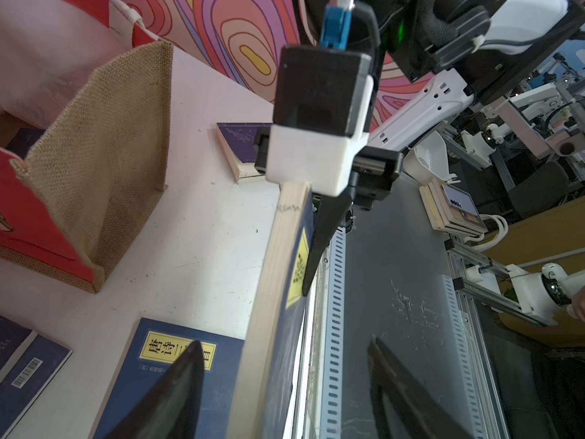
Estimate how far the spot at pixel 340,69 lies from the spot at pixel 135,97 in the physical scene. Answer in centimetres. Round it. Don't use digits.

Twenty-four centimetres.

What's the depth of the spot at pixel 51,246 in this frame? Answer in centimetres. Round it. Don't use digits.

Twenty-six centimetres.

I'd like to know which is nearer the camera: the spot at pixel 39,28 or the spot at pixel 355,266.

The spot at pixel 39,28.

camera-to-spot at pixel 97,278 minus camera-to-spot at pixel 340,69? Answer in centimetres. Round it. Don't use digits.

Twenty-three centimetres.

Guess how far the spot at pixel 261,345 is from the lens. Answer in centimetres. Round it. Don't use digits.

Eight centimetres.

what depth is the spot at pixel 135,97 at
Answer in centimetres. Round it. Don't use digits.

Twenty-four centimetres.

